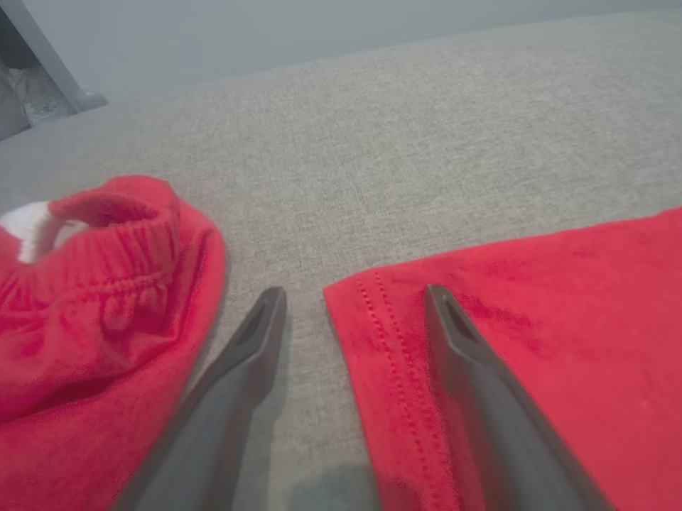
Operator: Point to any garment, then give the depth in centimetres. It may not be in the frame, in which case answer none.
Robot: 618,319, 10 centimetres
